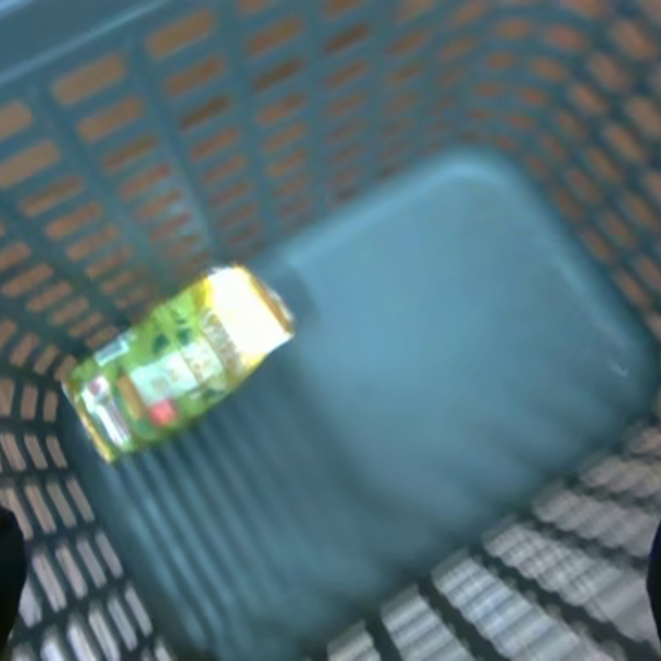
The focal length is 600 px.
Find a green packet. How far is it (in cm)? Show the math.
Pixel: (171, 366)
Opposite edges: (86, 429), (273, 292)
Span in the image = √((273 - 86)² + (429 - 292)²) = 232 px
True span ≈ 13.3 cm
Distance = focal length · true span / span in the image = 600 · 13.3 / 232 = 34.4 cm
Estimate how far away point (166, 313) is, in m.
0.369
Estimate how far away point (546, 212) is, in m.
0.421
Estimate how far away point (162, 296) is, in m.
0.368
